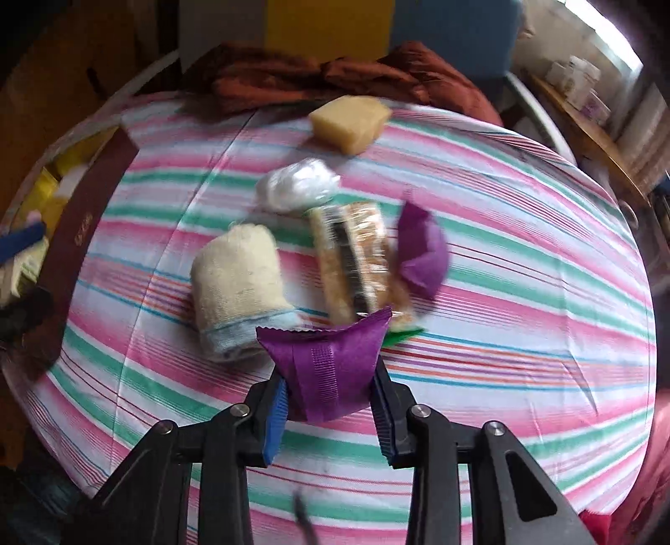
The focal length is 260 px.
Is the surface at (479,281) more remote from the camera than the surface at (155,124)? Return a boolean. false
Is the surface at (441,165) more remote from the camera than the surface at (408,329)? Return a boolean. true
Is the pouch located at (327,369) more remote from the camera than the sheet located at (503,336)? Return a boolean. false
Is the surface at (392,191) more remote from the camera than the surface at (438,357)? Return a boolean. true
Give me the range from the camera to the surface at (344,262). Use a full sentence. The photo places the surface at (344,262) at a depth of 161 millimetres.
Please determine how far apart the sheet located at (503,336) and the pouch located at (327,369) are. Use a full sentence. From the sheet located at (503,336) to the pouch located at (327,369) it is 149 millimetres.
